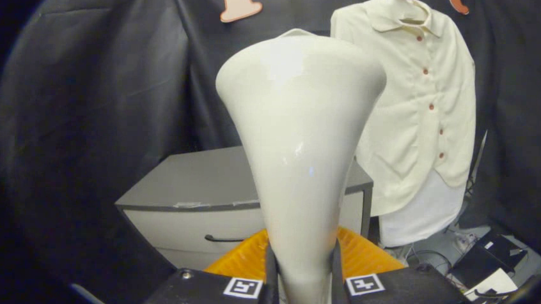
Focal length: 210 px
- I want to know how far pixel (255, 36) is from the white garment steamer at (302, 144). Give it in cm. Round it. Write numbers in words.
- Seventy centimetres.
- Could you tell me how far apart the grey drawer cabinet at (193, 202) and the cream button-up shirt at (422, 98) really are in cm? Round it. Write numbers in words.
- Fifty-four centimetres.
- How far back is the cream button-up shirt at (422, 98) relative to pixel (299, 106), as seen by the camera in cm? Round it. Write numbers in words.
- Twenty-eight centimetres.
